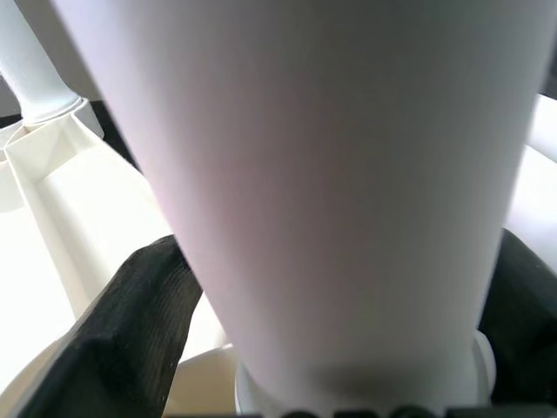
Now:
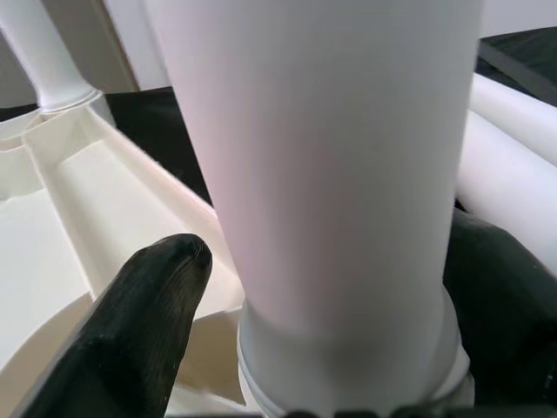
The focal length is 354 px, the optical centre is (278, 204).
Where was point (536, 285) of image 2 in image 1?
on the gripper
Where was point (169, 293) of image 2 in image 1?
on the gripper
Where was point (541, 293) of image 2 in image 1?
on the gripper
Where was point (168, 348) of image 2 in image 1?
on the gripper
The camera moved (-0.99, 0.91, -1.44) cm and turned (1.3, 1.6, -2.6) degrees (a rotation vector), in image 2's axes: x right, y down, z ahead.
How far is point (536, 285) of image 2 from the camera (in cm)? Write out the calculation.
In image 1: it moves with the camera, so can't triangulate
Depth by eye: about 6.0 cm
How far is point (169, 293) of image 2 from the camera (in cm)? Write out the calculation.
In image 1: it moves with the camera, so can't triangulate
Depth by eye: about 7.1 cm
